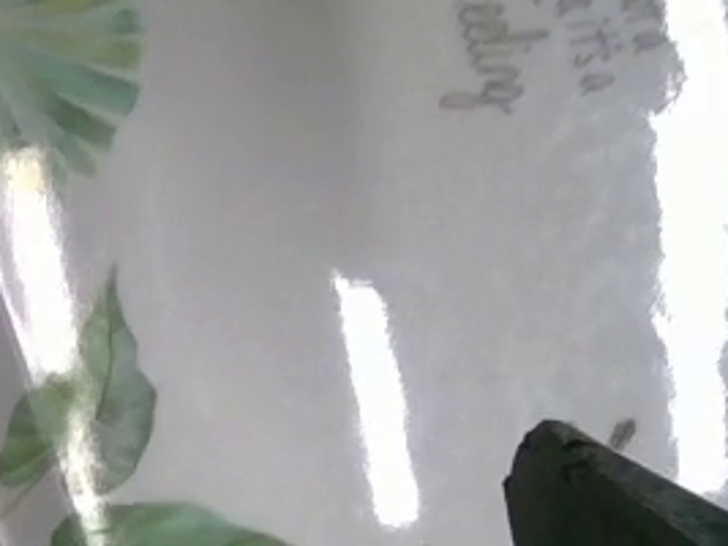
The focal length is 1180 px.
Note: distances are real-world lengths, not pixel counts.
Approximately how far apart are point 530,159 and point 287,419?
76mm

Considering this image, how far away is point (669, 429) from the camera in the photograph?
0.262 meters

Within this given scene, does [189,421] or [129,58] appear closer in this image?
[129,58]

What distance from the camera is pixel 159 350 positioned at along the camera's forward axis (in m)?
0.258

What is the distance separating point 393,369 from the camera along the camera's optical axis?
0.258 meters

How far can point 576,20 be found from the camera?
237mm

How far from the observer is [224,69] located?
0.239 m

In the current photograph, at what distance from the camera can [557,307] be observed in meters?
0.254

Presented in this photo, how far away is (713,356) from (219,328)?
4.06 inches

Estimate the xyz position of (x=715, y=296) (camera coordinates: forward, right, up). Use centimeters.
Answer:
(25.3, 7.0, -0.5)

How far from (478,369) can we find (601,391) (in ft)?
0.085

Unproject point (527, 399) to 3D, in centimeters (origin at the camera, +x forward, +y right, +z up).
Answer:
(26.0, 3.4, -2.7)

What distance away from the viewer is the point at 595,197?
0.247m

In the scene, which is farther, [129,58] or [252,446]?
[252,446]

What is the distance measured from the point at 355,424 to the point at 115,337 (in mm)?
56

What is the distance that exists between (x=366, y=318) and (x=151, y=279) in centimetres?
4.7

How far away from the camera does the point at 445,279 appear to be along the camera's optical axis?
25.2 centimetres

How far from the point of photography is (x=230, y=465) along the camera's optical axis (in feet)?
0.872

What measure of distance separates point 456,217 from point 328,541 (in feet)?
0.266

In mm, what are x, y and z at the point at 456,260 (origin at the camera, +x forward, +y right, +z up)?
(251, 18, 2)

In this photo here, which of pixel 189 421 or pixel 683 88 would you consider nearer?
pixel 683 88
